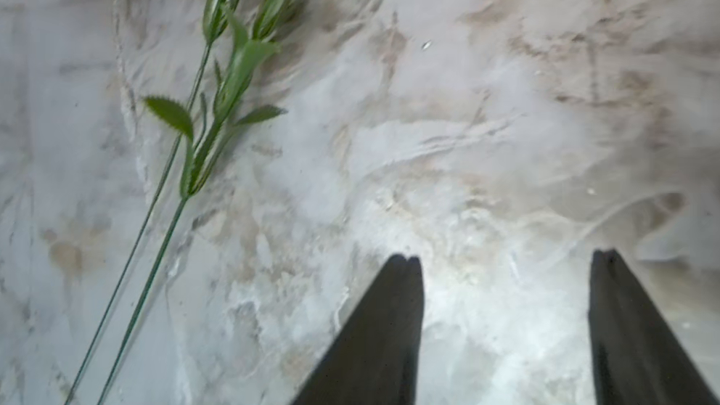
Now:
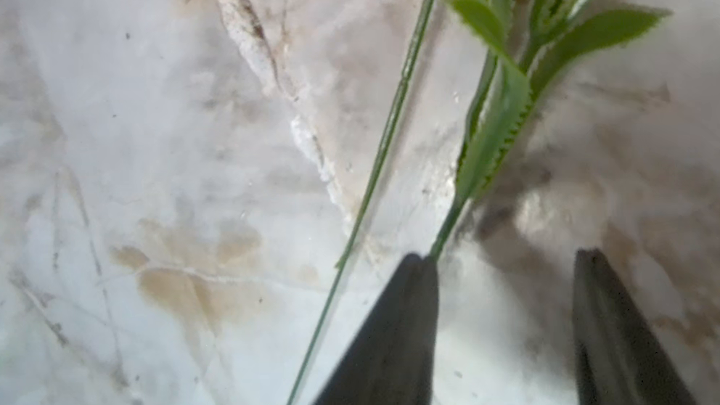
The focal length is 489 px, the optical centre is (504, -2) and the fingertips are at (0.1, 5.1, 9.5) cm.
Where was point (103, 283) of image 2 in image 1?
[31, 252]
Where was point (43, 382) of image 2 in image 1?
out of view
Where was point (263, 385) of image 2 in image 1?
[93, 314]
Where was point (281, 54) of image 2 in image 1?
[140, 120]
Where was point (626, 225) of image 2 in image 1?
[257, 219]
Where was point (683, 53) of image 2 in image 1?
[289, 132]
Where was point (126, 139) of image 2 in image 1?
[62, 164]
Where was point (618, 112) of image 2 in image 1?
[263, 159]
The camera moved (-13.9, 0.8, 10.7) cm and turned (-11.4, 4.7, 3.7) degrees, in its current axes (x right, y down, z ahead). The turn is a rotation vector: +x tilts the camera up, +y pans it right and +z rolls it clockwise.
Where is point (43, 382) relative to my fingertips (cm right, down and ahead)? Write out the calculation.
Match in image 1: out of view, so can't triangulate
Depth ≈ 16.1 cm
Right of the camera ≈ -15.2 cm
Down from the camera ≈ 11.8 cm
Offset = (right, down, depth) - fingertips = (-15.2, 11.8, 16.1) - (0.1, 5.1, 9.5) = (-15.3, 6.7, 6.6) cm
Would closing now pinch that exact spot? no
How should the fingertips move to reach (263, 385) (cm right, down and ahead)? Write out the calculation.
Match in image 1: (93, 314)
Lens distortion: small
Without the rotation = (93, 314) rotated by (11.4, -4.7, -3.7) degrees = (88, 232)
Shift in x = 88 - 263 = -175 px
Pixels from centre = 88 - 504 = -416 px
Depth = (focal length * move right - pixels from centre * move ahead) / shift = (489 * (-13.9) - (-416) * 10.7) / (-175) = (-6797.1 - (-4451.2)) / (-175) = -2345.9 / (-175) = 13.4 cm
Right of the camera ≈ -6.6 cm
Down from the camera ≈ 9.9 cm
Offset = (right, down, depth) - fingertips = (-6.6, 9.9, 13.4) - (0.1, 5.1, 9.5) = (-6.7, 4.8, 3.9) cm
Would closing now pinch that exact spot? no
